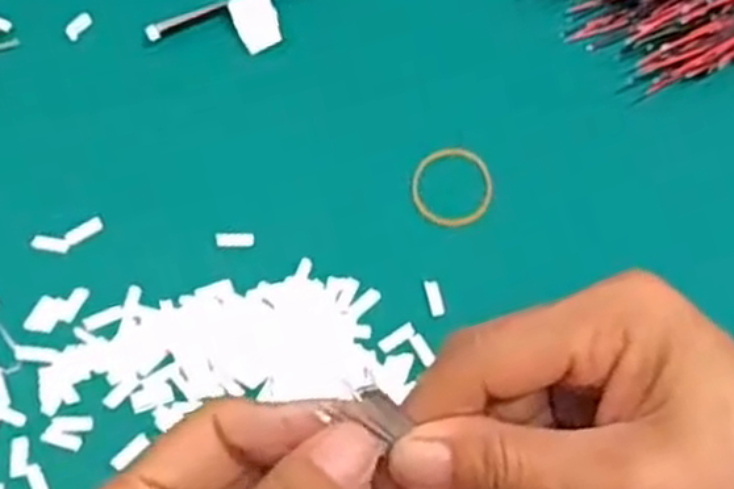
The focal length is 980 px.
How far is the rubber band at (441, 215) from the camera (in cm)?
39.7
